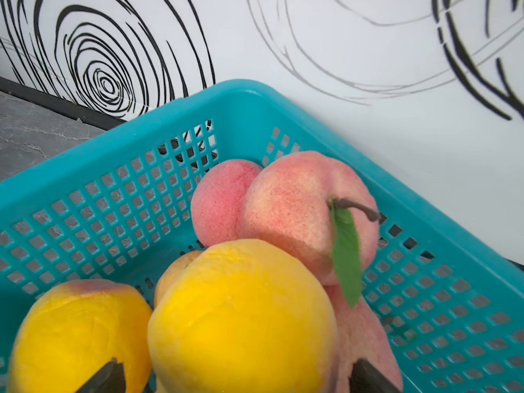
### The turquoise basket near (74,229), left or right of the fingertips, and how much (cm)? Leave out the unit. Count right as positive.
-10.9

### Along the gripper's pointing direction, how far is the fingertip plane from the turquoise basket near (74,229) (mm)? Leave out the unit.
82

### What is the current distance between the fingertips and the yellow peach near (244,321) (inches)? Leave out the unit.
0.7

